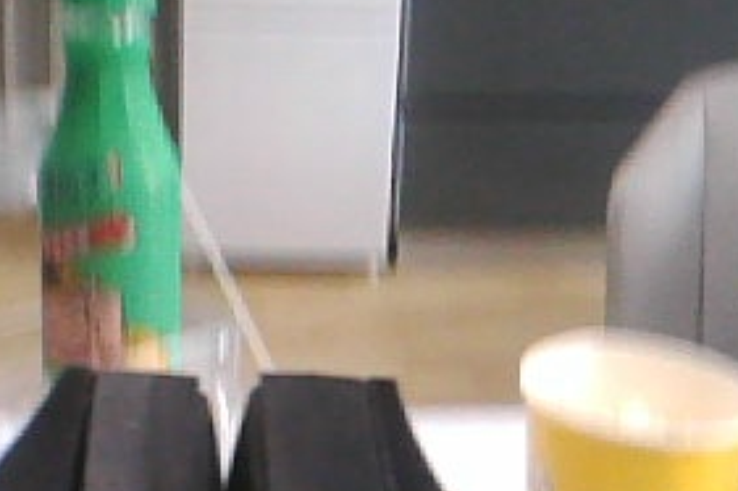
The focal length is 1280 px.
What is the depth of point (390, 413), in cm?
10.7
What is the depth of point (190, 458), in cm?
10.2
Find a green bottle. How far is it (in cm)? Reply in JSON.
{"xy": [108, 198], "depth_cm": 56.3}
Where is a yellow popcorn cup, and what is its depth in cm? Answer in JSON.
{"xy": [639, 421], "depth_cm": 67.7}
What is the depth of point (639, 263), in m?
1.807
